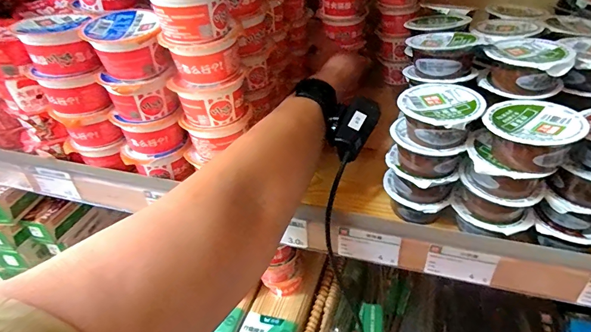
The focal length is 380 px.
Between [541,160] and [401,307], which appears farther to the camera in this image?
[401,307]

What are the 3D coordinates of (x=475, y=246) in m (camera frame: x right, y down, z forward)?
(0.162, 0.072, 0.334)

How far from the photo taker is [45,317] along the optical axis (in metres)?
0.16

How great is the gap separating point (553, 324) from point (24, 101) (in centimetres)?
79.3

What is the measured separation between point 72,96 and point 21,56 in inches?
2.44

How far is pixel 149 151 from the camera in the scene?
16.18 inches

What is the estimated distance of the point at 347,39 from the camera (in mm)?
550

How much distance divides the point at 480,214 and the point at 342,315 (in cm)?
37.2

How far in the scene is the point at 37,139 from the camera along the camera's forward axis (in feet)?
1.49

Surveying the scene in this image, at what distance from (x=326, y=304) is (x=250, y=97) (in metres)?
0.39

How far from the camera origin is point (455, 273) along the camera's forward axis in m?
0.36

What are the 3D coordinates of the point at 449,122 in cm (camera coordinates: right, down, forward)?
(12.0, -3.4, 28.8)

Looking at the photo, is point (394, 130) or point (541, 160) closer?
point (541, 160)

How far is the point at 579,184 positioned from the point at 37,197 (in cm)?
65.0

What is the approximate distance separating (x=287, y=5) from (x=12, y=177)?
16.48 inches

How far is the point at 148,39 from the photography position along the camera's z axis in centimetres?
34.4

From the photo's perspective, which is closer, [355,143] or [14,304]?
[14,304]

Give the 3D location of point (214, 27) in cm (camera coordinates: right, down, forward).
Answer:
(-6.8, -11.8, 32.2)

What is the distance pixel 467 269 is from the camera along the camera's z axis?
352 millimetres

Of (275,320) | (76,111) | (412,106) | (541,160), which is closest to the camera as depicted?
(541,160)

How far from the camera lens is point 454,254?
0.34m

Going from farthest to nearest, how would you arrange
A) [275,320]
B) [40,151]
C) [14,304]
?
[275,320], [40,151], [14,304]

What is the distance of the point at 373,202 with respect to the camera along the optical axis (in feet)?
1.30
